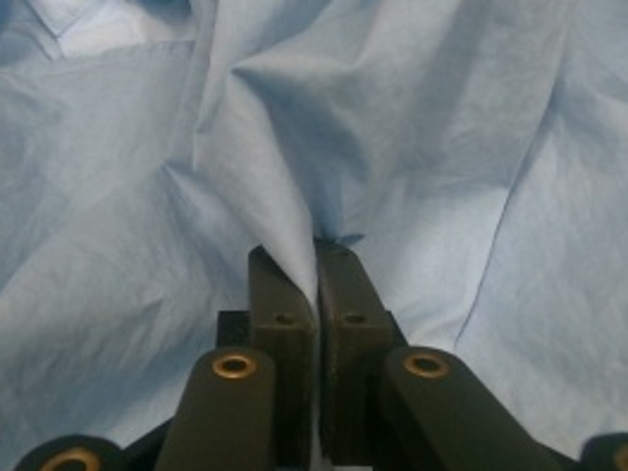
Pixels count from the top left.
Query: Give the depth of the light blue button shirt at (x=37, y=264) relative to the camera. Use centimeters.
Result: around 12 centimeters
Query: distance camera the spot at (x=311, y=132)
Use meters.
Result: around 0.11 meters
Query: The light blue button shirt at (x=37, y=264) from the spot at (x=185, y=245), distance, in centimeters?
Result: around 4 centimeters
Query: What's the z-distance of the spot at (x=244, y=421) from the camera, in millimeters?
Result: around 60 millimeters
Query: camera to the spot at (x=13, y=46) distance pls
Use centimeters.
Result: around 17 centimeters
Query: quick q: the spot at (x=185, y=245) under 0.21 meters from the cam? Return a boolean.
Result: true
